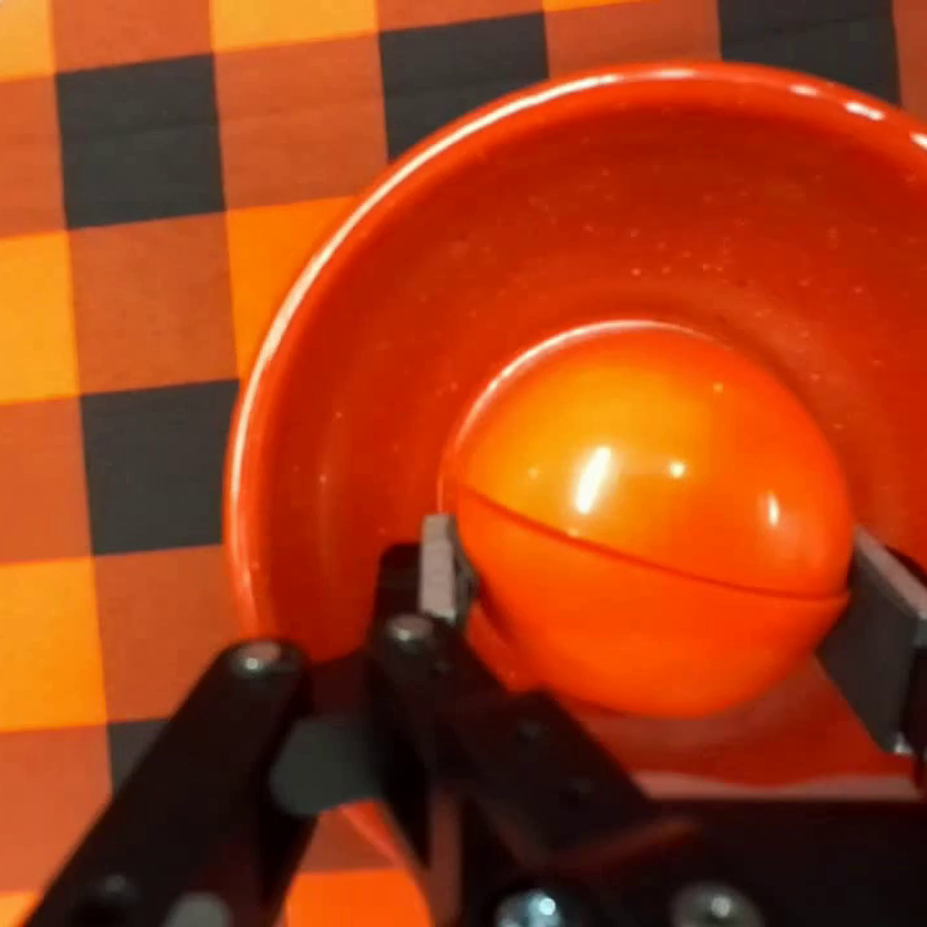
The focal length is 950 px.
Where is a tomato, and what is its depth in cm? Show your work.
Location: (655, 515)
Opposite edges: (487, 597), (825, 438)
Size in the image = √((825 - 487)² + (597 - 438)²) = 374 px
Physical size ≈ 6.0 cm
Depth = focal length · physical size / size in the image = 950 · 6.0 / 374 = 15.2 cm
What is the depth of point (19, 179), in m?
0.236
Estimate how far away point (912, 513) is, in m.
0.196
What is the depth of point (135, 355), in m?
0.233
